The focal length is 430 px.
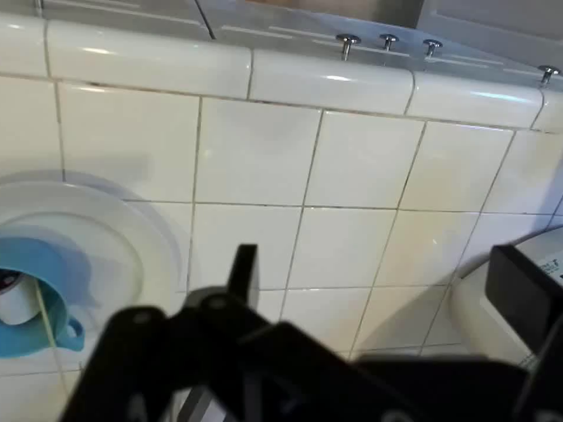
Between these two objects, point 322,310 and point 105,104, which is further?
point 322,310

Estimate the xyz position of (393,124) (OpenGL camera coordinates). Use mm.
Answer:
(110, 84, -417)

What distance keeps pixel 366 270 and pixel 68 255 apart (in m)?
0.32

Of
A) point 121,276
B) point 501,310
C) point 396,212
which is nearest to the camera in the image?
point 501,310

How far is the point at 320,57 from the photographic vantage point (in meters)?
0.38

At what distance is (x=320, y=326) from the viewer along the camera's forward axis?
538 millimetres

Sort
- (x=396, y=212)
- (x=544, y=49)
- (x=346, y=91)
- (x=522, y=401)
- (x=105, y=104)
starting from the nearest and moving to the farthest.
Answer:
(x=522, y=401), (x=105, y=104), (x=346, y=91), (x=396, y=212), (x=544, y=49)

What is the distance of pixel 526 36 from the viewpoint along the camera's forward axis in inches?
33.55

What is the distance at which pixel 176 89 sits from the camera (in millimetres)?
360

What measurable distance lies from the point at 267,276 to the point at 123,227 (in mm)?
165

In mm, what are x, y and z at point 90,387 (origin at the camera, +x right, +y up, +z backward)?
(-38, -35, -86)

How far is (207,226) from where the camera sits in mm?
433

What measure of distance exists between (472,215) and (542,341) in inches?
15.81

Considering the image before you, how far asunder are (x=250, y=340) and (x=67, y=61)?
320mm

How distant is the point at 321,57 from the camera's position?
385mm

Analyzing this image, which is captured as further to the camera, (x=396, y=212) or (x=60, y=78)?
(x=396, y=212)

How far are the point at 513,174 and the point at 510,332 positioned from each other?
6.86 inches

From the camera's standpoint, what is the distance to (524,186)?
0.49 meters

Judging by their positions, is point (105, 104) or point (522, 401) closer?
point (522, 401)

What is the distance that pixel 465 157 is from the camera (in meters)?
0.45

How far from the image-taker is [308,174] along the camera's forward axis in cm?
42.7

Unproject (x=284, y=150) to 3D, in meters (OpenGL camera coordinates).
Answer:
(0.003, 0.057, -0.408)

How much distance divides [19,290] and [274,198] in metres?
0.23
